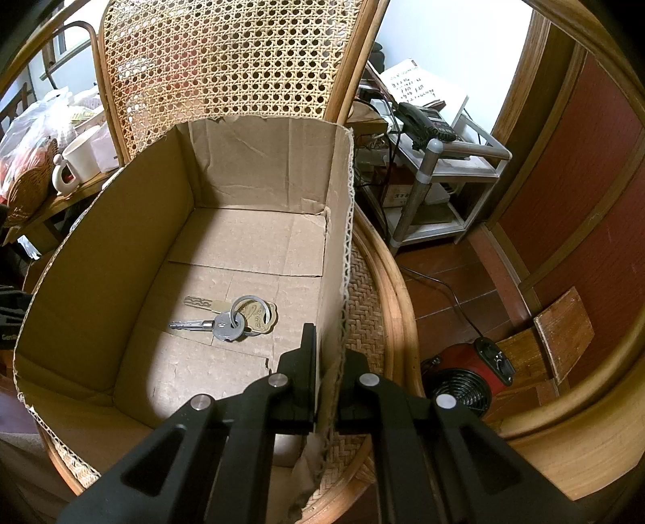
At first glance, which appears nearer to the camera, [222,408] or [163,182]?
[222,408]

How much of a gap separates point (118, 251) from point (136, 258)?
24 mm

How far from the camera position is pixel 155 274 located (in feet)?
0.634

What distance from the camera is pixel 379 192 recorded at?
76.7cm

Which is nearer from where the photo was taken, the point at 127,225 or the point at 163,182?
the point at 127,225

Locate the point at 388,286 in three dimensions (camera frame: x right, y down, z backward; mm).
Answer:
(61, 16, -216)

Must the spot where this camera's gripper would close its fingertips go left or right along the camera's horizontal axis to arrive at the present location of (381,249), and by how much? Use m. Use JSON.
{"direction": "right", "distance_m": 0.057}

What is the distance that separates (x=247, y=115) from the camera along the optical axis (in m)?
0.170

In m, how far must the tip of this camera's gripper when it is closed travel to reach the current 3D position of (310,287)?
0.080

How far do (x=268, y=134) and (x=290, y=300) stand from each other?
14.0 cm

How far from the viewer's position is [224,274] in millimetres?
206

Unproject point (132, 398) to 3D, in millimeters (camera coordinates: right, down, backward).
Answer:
(-151, 104, -135)

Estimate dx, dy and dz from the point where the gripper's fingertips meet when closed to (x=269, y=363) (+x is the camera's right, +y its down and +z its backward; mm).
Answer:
(-38, 34, -40)

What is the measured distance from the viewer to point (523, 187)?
2.188 ft

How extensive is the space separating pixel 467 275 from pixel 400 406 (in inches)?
35.28

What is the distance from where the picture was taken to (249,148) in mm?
194

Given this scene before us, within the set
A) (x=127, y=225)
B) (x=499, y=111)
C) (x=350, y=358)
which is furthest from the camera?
(x=499, y=111)

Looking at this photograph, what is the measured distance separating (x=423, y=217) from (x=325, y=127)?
714 mm

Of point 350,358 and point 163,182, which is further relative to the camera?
point 163,182

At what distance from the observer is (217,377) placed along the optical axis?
15.9cm

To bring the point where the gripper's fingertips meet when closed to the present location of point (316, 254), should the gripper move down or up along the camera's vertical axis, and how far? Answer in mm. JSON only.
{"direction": "up", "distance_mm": 49}

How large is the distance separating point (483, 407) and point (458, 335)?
1.087ft

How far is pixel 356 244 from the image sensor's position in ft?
0.801

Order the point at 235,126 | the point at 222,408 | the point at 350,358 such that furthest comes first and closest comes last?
the point at 235,126 → the point at 350,358 → the point at 222,408

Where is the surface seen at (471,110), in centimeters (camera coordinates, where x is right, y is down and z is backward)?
(51.4, -53.7, -60.1)

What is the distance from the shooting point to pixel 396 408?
2.53 inches

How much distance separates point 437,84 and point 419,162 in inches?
15.50
